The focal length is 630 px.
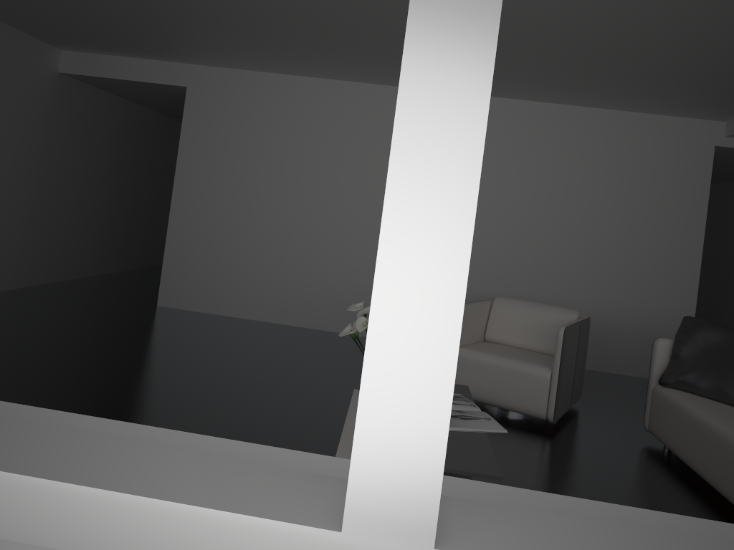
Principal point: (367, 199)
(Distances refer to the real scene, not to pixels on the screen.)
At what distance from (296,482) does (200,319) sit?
5693 mm

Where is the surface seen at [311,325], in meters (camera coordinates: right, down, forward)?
(-0.55, 1.26, 6.27)

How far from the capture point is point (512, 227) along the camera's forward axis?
6.12 meters

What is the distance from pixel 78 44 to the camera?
245 inches

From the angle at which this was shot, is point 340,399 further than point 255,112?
No

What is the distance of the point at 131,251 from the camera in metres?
8.79

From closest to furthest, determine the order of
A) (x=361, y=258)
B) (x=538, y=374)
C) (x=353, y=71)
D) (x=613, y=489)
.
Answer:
(x=613, y=489) → (x=538, y=374) → (x=353, y=71) → (x=361, y=258)

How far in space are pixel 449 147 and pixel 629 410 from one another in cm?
484

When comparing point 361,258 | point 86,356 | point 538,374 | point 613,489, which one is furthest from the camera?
point 361,258

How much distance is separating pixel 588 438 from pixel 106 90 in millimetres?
6374

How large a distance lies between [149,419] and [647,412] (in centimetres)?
301

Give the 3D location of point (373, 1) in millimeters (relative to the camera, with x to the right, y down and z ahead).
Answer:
(37, -1213, 3857)

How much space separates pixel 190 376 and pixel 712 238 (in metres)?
7.71

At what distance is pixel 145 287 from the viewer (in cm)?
749

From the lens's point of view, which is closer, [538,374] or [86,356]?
[538,374]

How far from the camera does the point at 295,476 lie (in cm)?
64

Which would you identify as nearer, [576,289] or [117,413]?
[117,413]

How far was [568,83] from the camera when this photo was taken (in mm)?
5272

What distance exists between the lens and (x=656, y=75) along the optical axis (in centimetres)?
469

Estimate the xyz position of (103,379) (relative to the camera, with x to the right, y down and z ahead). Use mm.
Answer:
(-1605, 1097, 3846)

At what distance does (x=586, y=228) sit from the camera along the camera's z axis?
606 cm

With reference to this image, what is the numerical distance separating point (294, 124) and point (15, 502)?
589cm

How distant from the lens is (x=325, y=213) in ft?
20.7
